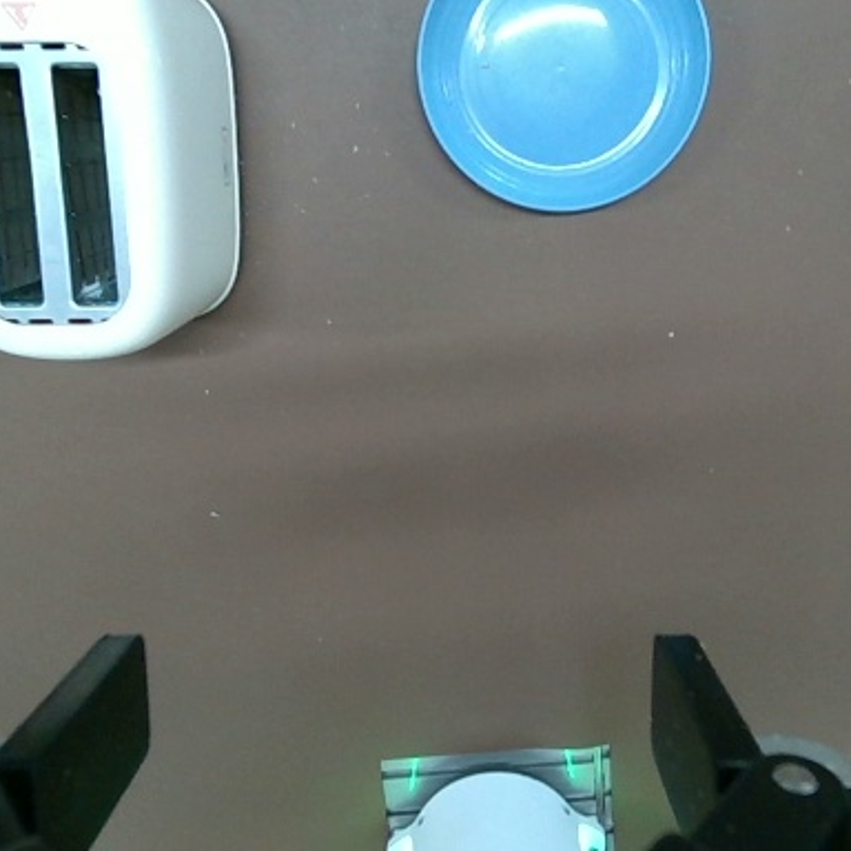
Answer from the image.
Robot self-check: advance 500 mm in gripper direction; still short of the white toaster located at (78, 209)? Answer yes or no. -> no
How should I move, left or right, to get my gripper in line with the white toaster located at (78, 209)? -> left
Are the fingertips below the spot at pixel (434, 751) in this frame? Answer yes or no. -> no
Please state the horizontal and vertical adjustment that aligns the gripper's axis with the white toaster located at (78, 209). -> left: 202 mm and up: 101 mm
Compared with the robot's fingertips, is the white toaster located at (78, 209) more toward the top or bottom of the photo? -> top
